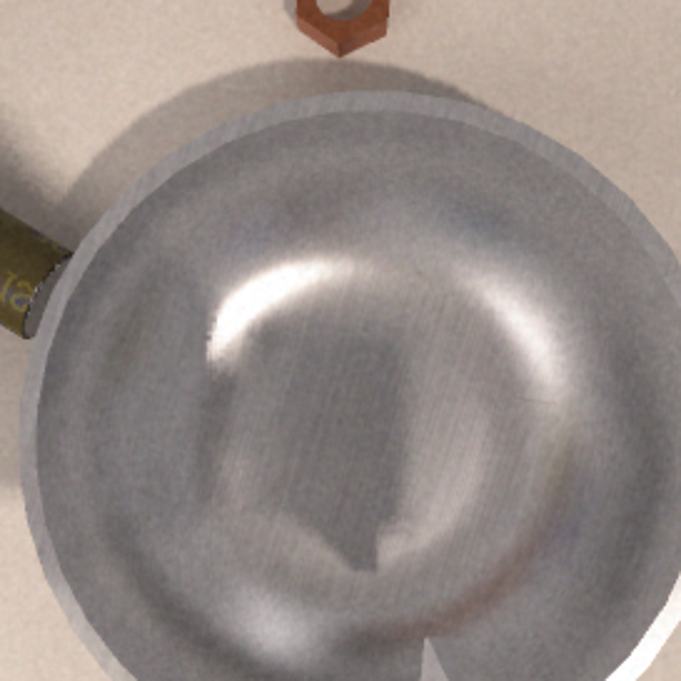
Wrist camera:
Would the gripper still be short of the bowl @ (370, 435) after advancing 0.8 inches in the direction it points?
Yep
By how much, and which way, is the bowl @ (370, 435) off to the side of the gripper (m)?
0.041 to the right
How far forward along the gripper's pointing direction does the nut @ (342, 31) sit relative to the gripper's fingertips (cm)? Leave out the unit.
5.0
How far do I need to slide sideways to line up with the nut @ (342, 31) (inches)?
1.4 to the right
